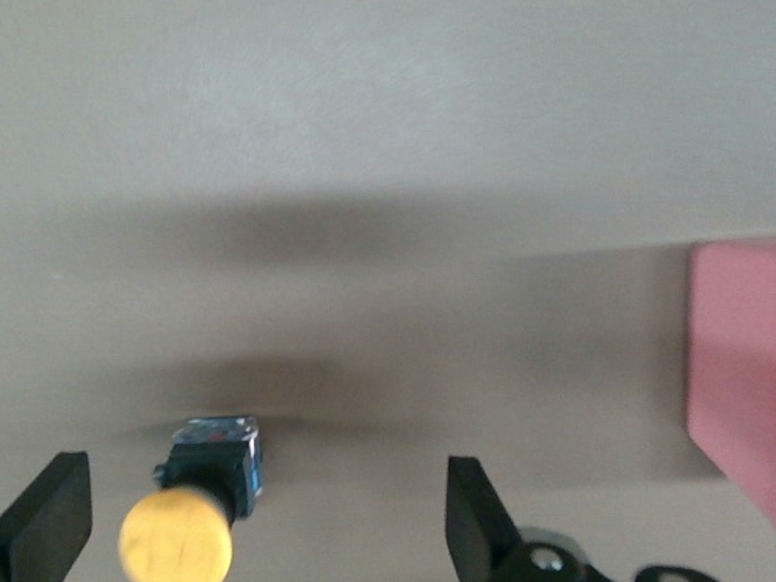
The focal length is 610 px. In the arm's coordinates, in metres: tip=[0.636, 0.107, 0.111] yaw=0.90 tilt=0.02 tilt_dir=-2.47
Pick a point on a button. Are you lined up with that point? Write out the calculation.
Button: at (181, 543)
Spot straight below the gripper: (294, 354)
Error right in the image ~ -0.035 m
Error up in the image ~ -0.042 m
Image right, in the arm's axes = (cos(yaw), sin(yaw)) = (cos(0.90), sin(0.90)) = (0.622, 0.783)
Image up, in the arm's axes = (-sin(yaw), cos(yaw)) = (-0.783, 0.622)
Move = error right * image right + error up * image up = -0.035 * (0.622, 0.783) + (-0.042) * (-0.783, 0.622) = (0.011, -0.054) m
Target = tip + move = (0.636, 0.107) + (0.011, -0.054) = (0.647, 0.053) m
Length of the move = sqrt(0.011**2 + (-0.054)**2) = 0.055 m
Lined up (within 0.02 m)? 0.055 >= 0.02, so no
